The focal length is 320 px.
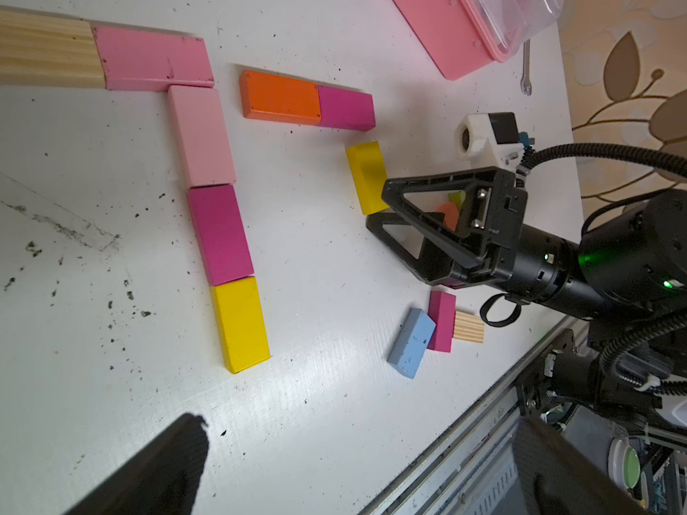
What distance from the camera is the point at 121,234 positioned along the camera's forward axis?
20.3 centimetres

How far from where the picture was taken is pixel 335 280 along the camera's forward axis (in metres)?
0.285

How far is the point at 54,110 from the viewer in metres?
0.188

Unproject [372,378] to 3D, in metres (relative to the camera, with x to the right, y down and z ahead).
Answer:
(0.028, 0.107, 0.305)

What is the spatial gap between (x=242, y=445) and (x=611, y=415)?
18.27 inches

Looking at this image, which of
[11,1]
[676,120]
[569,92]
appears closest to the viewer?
[11,1]

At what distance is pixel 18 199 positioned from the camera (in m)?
0.179

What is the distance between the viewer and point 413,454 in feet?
1.087

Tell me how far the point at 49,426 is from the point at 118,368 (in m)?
0.037

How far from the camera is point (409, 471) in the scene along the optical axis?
32.8 cm

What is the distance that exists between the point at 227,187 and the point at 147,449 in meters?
0.171

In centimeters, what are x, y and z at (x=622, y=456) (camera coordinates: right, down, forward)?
(55.3, 36.9, 61.1)

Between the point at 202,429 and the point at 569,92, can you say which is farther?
the point at 569,92

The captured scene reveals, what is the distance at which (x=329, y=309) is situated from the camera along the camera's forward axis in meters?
0.281

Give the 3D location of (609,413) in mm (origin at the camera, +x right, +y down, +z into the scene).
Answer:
(355, 194, 410)

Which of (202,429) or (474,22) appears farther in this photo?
(474,22)

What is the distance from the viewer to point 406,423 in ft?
1.075

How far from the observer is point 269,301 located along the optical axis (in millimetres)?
252

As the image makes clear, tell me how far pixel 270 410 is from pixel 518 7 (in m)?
0.413

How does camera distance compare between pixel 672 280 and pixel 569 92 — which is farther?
pixel 569 92

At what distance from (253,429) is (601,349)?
280 mm

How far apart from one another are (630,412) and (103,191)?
582mm

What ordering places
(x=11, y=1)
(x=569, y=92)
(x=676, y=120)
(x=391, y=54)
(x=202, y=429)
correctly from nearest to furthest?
(x=202, y=429)
(x=11, y=1)
(x=391, y=54)
(x=676, y=120)
(x=569, y=92)
